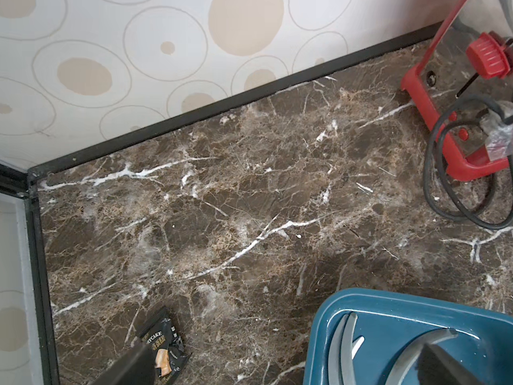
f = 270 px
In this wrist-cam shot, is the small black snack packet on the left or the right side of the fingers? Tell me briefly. Looks like left.
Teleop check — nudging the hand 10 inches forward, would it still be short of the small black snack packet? no
